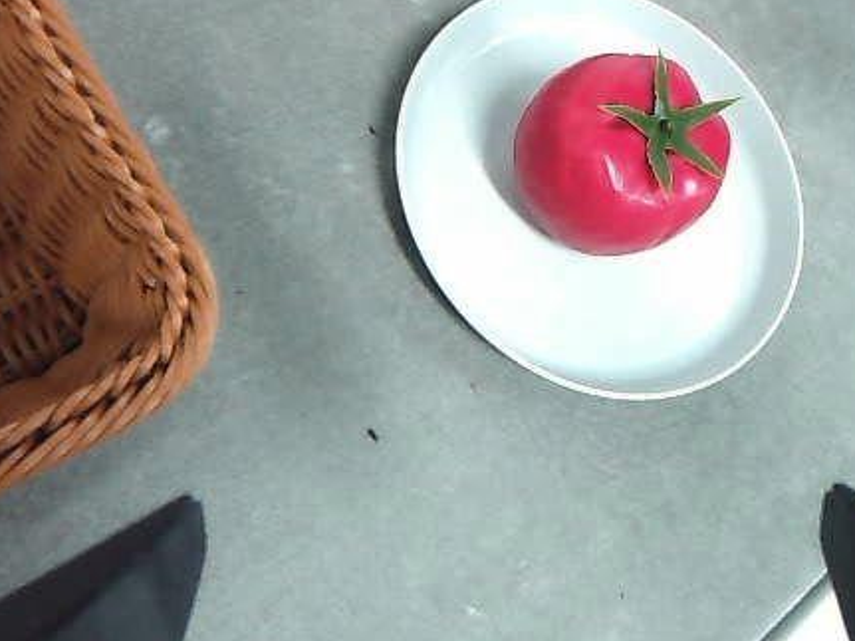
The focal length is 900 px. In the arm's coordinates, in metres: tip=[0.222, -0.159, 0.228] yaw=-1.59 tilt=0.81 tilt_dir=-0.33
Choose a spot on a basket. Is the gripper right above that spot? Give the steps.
Basket: at (40, 286)
Where the gripper would land: (334, 615)
Error right in the picture: about -0.105 m
Error up in the picture: about 0.099 m
Picture right, in the arm's axes = (cos(yaw), sin(yaw)) = (cos(-1.59), sin(-1.59)) = (-0.019, -1.000)
Picture up, in the arm's axes = (-sin(yaw), cos(yaw)) = (1.000, -0.019)
Move = error right * picture right + error up * picture up = -0.105 * (-0.019, -1.000) + 0.099 * (1.000, -0.019) = (0.101, 0.103) m
New position = tip + move = (0.222, -0.159) + (0.101, 0.103) = (0.323, -0.056) m
Length of the move = sqrt(0.101^2 + 0.103^2) = 0.144 m
Lined up (within 0.02 m)? 0.144 >= 0.02, so no
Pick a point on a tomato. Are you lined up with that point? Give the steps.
Tomato: at (623, 153)
Where the gripper would land: (334, 615)
Error right in the picture: about 0.084 m
Error up in the picture: about 0.156 m
Picture right, in the arm's axes = (cos(yaw), sin(yaw)) = (cos(-1.59), sin(-1.59)) = (-0.019, -1.000)
Picture up, in the arm's axes = (-sin(yaw), cos(yaw)) = (1.000, -0.019)
Move = error right * picture right + error up * picture up = 0.084 * (-0.019, -1.000) + 0.156 * (1.000, -0.019) = (0.154, -0.087) m
New position = tip + move = (0.222, -0.159) + (0.154, -0.087) = (0.376, -0.246) m
Length of the move = sqrt(0.154^2 + (-0.087)^2) = 0.177 m
Lined up (within 0.02 m)? 0.177 >= 0.02, so no
